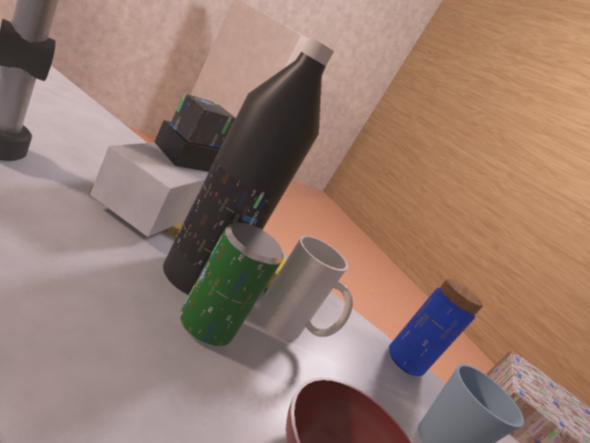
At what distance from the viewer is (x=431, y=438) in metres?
0.49

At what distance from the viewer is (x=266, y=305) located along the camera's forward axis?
0.52m

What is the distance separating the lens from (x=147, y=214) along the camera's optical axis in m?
0.52

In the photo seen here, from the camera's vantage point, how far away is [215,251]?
0.42 metres

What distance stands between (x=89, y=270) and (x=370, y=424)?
0.33m

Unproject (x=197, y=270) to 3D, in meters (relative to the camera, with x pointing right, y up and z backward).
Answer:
(-0.114, -0.056, -0.479)

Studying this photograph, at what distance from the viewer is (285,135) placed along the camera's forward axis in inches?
16.60

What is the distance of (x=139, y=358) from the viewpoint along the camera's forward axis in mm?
376

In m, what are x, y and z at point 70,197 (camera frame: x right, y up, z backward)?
(-0.293, 0.032, -0.531)

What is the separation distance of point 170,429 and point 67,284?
17.8cm

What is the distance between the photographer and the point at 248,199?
44.6 centimetres

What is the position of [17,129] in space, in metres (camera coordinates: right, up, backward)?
(-0.360, 0.119, -0.521)

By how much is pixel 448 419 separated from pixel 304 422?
6.88 inches

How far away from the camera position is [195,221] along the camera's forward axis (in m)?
0.47

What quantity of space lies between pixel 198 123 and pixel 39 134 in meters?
0.28

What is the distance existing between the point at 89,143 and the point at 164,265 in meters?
0.32

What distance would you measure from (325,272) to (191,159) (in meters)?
0.25

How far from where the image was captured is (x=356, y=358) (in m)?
0.57
